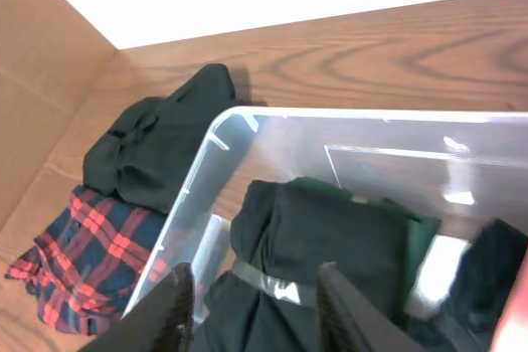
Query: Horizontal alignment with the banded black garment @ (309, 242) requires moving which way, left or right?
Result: right
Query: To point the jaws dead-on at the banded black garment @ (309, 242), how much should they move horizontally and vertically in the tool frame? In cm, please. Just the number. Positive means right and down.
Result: [3.9, 7.8]
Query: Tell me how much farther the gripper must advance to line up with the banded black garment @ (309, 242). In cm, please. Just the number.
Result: 12.6
